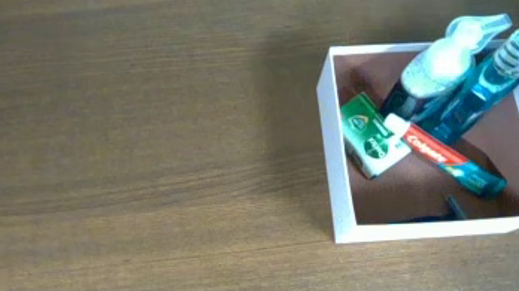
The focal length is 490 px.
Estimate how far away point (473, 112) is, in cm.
48.3
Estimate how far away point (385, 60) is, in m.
0.528
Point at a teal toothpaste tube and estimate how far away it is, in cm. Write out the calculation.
Pixel: (482, 182)
Opposite edges: (385, 123), (498, 192)
Span in pixels = sqrt((498 - 385)**2 + (192 - 123)**2) = 132 px
True span ~ 14.5 cm
Distance = focal length * true span / span in pixels = 490 * 14.5 / 132 = 53.8 cm
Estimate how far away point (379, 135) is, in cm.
54.2
